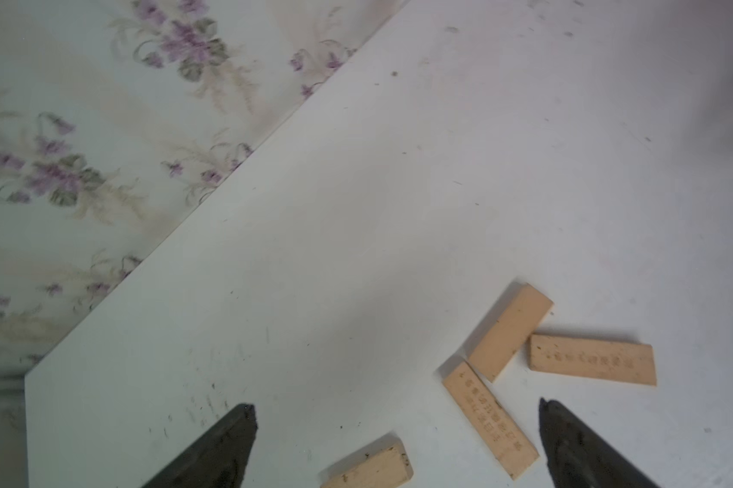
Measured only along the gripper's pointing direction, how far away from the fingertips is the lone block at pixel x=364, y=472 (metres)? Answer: Around 0.068 m to go.
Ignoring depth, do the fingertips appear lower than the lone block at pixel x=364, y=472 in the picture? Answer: No.
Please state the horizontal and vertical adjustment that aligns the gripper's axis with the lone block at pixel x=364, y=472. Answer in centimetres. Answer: To line the gripper up with the lone block at pixel x=364, y=472 in its own frame, it should move 2.8 cm to the left and 15.8 cm down.
